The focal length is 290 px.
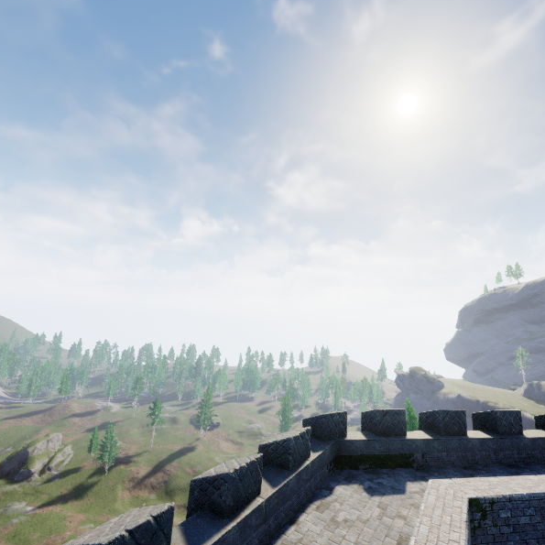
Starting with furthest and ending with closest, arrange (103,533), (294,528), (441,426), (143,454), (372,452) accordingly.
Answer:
1. (143,454)
2. (441,426)
3. (372,452)
4. (294,528)
5. (103,533)

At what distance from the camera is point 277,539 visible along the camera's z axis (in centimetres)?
749

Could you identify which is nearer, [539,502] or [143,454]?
[539,502]

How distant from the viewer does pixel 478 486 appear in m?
8.69

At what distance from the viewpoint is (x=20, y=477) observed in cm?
5797

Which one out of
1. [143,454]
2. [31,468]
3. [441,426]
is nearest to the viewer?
[441,426]

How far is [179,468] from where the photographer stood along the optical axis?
68010mm

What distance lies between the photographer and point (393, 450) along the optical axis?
11942 mm

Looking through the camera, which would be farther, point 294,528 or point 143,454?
point 143,454

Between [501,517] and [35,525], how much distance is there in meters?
67.1

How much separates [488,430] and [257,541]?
1252 centimetres

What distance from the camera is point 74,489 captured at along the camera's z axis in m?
57.6

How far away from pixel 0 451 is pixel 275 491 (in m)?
95.4

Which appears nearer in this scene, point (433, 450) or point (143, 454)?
point (433, 450)

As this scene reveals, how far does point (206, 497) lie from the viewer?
6877 millimetres

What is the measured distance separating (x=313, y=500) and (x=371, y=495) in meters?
2.08

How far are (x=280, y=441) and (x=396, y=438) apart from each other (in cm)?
588

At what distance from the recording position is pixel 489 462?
41.7 feet

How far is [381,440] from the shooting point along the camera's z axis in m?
11.9

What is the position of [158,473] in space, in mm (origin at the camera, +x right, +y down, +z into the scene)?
(-25516, 45511, 66682)

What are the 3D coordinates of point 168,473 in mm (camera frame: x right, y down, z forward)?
(-23207, 45425, 66565)

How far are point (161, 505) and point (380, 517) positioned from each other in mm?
6697

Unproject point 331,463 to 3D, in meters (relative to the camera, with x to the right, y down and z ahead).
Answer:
(2.17, 7.12, 11.01)
